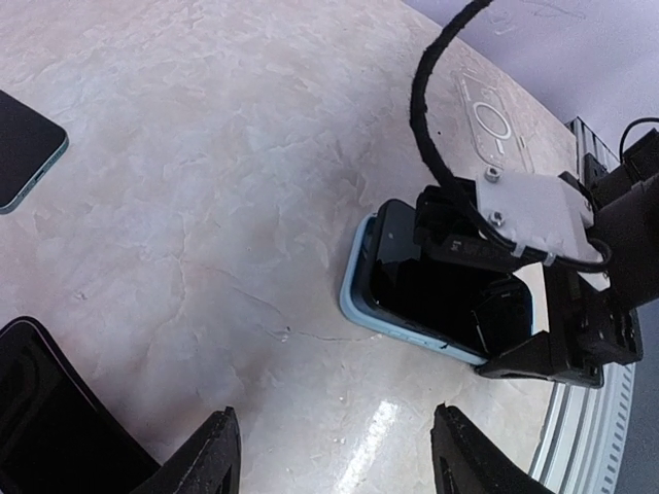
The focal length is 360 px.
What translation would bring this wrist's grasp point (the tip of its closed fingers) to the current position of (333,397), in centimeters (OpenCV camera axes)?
(0.0, 2.9, 8.9)

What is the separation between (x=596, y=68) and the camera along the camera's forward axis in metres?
0.42

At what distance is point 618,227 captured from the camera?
0.13 meters

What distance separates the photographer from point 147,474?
0.417 ft

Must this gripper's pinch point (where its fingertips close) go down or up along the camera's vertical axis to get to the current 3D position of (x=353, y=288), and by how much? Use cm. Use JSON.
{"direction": "up", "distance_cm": 2.8}

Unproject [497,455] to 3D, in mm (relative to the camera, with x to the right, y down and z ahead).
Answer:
(36, 45, 64)

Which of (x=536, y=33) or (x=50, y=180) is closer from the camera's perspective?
(x=50, y=180)

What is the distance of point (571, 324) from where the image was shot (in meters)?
0.14

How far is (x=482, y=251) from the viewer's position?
14.2 cm

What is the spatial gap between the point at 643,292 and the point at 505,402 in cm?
12.6

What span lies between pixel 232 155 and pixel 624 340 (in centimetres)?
25.3

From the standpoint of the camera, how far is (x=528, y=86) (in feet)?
1.69

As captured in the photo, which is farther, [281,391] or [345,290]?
[345,290]

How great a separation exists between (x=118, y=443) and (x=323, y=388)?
0.355ft

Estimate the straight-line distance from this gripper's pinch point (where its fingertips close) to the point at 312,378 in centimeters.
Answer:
9.3

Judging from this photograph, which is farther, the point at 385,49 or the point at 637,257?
the point at 385,49

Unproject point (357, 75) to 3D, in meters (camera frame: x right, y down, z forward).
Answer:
(0.026, -0.163, 0.318)

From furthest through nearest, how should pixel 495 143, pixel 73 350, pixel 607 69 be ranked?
pixel 607 69, pixel 495 143, pixel 73 350

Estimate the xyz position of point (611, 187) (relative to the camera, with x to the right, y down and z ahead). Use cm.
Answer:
(33.9, -7.2, 34.4)

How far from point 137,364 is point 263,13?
1.138ft

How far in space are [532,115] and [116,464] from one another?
1.809ft

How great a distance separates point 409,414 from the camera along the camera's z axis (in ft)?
0.63

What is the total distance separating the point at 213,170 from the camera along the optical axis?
22.1cm

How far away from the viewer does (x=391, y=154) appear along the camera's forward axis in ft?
0.92

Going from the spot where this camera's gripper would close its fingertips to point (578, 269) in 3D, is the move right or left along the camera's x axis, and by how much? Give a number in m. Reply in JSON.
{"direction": "right", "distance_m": 0.098}

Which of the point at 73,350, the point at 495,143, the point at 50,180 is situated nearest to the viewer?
the point at 73,350
